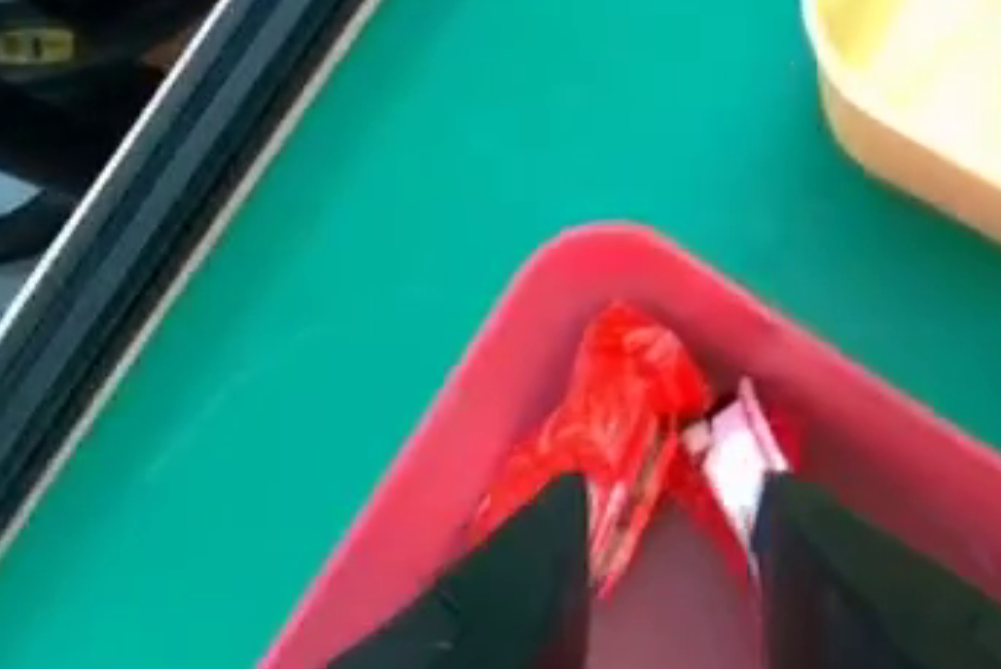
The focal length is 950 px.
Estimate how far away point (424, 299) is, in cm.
24.4
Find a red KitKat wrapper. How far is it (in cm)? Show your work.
Location: (608, 439)
Endpoints: (550, 419), (665, 489)
Size in pixels = √((665 − 550)² + (489 − 419)²) = 135 px
Physical size ≈ 3.0 cm
Depth = focal length × physical size ÷ size in pixels = 950 × 3.0 ÷ 135 = 21.1 cm
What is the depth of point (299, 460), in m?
0.245
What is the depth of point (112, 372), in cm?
25.5
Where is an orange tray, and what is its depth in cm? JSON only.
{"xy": [979, 92], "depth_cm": 22.3}
